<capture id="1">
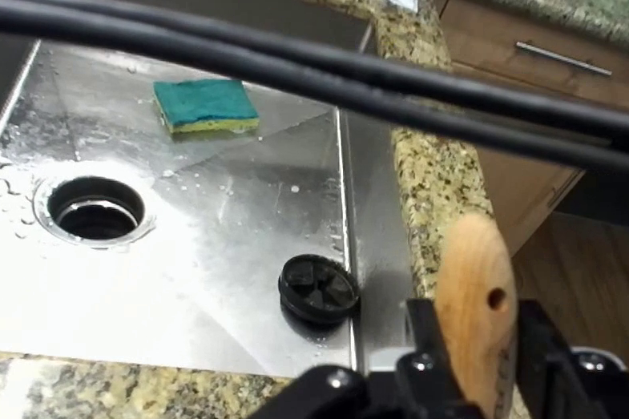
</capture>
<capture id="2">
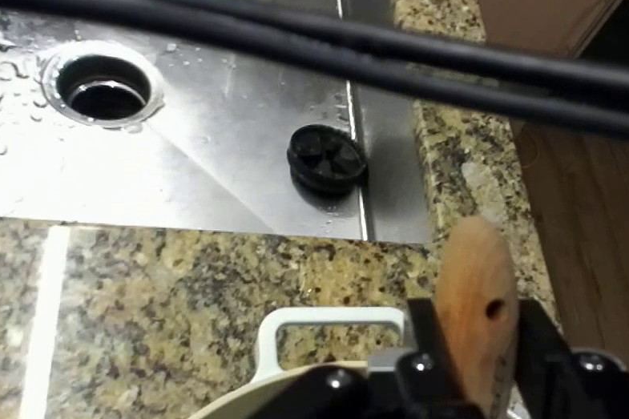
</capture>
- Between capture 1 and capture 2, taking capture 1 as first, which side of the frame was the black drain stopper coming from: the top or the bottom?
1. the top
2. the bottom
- 2
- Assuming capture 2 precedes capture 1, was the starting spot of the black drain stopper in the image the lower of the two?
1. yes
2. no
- 2
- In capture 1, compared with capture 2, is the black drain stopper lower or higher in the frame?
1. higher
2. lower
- 2
